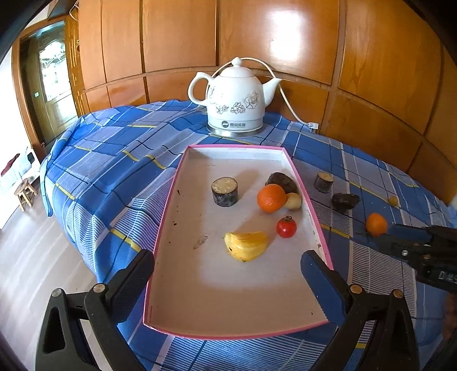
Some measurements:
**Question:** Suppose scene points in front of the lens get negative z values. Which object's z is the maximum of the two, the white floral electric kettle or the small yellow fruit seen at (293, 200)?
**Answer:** the small yellow fruit

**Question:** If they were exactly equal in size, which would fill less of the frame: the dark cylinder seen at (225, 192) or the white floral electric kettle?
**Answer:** the white floral electric kettle

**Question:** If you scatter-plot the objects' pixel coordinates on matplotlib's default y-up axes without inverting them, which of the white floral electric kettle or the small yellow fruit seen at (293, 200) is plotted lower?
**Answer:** the white floral electric kettle

